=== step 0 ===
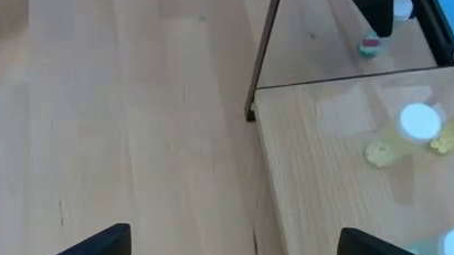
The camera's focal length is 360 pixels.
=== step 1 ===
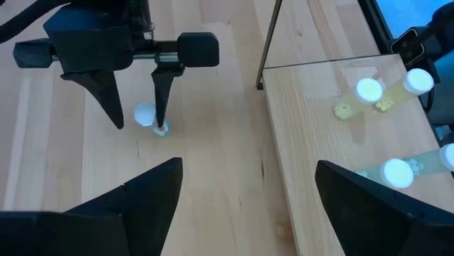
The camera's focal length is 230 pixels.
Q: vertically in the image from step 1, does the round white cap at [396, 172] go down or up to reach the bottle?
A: Up
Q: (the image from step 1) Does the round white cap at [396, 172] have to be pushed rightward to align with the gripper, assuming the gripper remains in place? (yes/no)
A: No
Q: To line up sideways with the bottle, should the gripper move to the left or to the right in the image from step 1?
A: Right
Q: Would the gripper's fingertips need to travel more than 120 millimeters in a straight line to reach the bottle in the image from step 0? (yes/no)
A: Yes
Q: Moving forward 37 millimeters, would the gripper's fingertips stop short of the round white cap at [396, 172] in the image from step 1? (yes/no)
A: Yes
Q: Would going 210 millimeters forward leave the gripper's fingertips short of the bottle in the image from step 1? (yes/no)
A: No
